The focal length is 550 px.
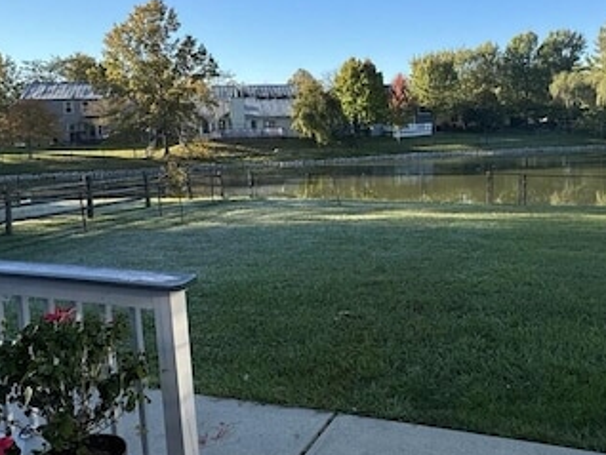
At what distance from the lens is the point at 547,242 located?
6.75m

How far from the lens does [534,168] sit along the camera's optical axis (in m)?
26.2

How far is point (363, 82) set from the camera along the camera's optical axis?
136ft

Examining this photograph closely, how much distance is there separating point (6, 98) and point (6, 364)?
141 feet

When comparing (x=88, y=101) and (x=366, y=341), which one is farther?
(x=88, y=101)

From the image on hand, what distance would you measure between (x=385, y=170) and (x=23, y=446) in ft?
90.6

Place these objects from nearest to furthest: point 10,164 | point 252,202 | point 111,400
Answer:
1. point 111,400
2. point 252,202
3. point 10,164

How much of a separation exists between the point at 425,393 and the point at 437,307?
1435mm

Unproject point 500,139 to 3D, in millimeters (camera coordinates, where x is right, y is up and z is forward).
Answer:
(17397, 7706, 45616)

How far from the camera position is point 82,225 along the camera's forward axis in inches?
414

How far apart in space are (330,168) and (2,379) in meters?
30.2

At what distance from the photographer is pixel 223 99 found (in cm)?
5209

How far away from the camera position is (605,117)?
36.9m

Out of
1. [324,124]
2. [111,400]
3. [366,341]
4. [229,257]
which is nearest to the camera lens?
[111,400]

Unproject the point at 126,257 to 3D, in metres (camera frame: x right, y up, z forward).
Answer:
(-2.13, -0.33, 7.42)

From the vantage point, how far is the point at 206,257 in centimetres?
709

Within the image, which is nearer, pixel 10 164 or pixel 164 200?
pixel 164 200

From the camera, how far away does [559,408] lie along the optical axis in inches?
105

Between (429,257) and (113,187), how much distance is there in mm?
9039

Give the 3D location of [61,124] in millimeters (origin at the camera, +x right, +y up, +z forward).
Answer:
(-20628, 9365, 51335)

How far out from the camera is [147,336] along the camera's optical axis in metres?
4.46

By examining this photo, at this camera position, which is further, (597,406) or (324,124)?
(324,124)

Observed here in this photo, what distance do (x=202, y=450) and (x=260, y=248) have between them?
485 centimetres
